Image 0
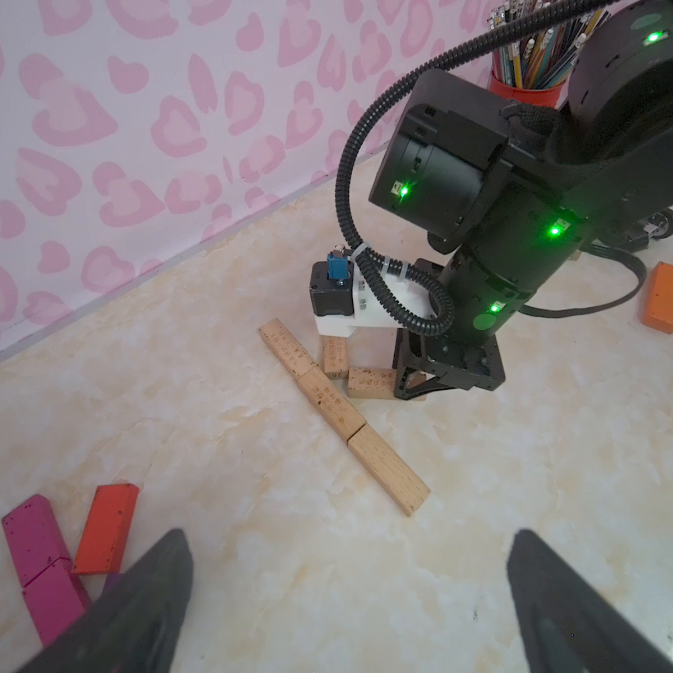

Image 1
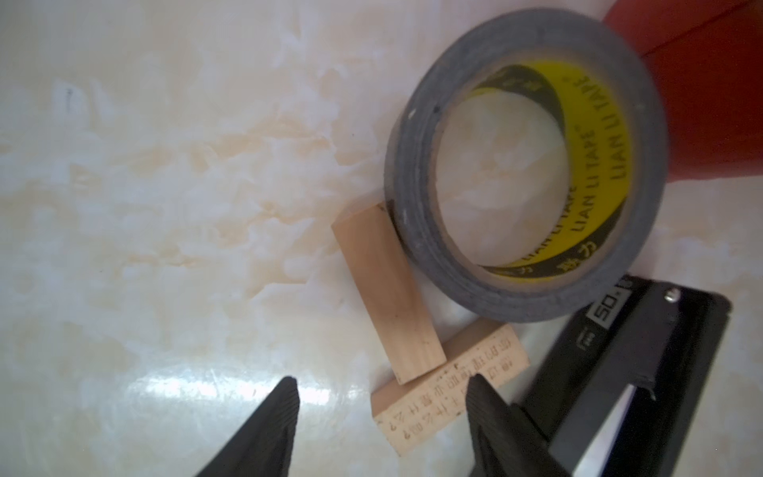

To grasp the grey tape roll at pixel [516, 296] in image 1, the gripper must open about 103 mm.
